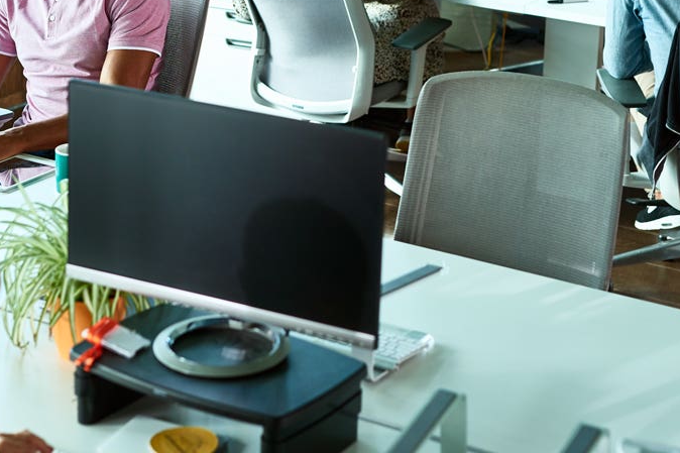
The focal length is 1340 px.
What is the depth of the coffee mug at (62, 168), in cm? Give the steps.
Edges: (62, 144), (61, 192)
Actual size: about 9.0 cm
Apparent size = sqrt((62 - 61)^2 + (192 - 144)^2) = 48 px
Distance = focal length * actual size / apparent size = 1340 * 9.0 / 48 = 251.2 cm
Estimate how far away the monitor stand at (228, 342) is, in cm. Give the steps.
Edges: (150, 346), (289, 346)
Actual size: about 19.6 cm
Apparent size = 289 - 150 = 139 px
Distance = focal length * actual size / apparent size = 1340 * 19.6 / 139 = 188.9 cm
